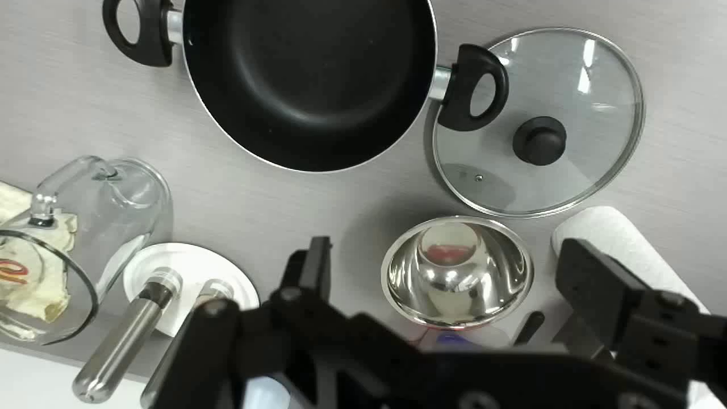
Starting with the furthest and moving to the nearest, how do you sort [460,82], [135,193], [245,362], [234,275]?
[234,275] → [135,193] → [460,82] → [245,362]

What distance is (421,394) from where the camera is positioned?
0.075 meters

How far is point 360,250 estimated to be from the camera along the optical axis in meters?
0.636

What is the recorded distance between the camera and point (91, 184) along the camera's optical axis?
48.9 centimetres

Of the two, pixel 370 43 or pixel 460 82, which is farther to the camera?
pixel 370 43

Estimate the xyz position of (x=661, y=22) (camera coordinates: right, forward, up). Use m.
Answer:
(0.318, 0.448, 0.197)

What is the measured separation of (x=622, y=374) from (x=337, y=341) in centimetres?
5.7

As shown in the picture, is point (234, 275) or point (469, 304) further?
point (234, 275)

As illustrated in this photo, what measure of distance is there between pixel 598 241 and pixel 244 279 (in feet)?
1.674

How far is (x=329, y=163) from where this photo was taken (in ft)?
1.564

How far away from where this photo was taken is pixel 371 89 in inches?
19.88

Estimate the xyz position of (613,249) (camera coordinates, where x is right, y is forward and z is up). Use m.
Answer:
(0.290, 0.488, -0.051)

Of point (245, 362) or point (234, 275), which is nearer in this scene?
point (245, 362)

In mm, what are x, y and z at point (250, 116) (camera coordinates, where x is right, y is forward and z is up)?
(-136, 494, 106)

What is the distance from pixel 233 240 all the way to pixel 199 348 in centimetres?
57.3

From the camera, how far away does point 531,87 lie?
0.495m

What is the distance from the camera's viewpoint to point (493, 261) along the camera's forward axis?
0.594 meters

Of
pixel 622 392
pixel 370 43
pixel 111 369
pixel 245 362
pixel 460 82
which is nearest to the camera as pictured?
pixel 622 392

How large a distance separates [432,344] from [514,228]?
0.856 feet

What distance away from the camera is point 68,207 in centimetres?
45.6

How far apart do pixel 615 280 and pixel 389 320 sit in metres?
0.608

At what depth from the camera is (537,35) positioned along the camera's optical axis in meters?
0.465

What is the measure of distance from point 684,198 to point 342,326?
61.7cm
